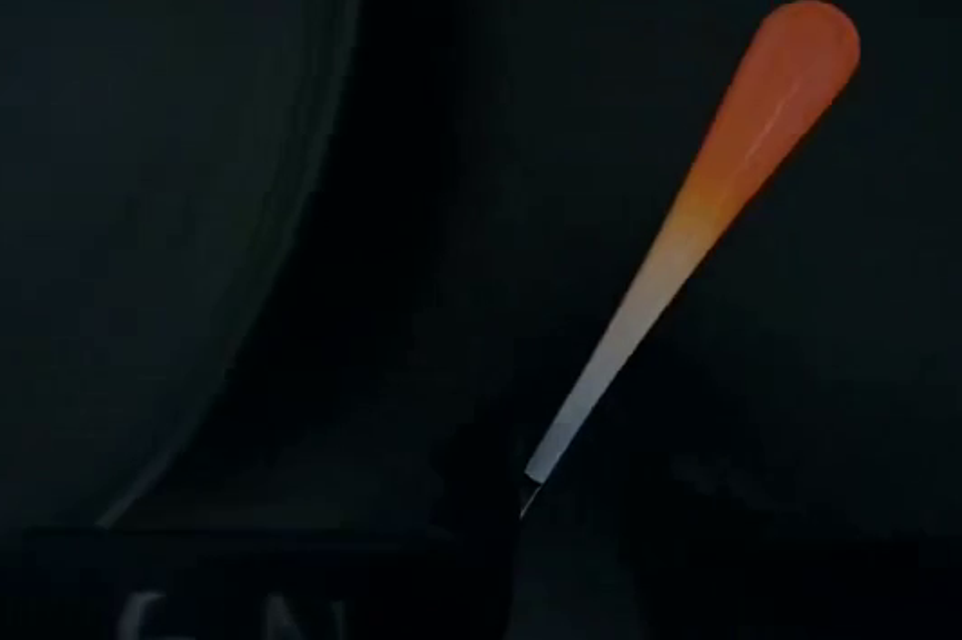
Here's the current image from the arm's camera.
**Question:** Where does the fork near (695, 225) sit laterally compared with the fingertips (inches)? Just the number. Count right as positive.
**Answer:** 0.8

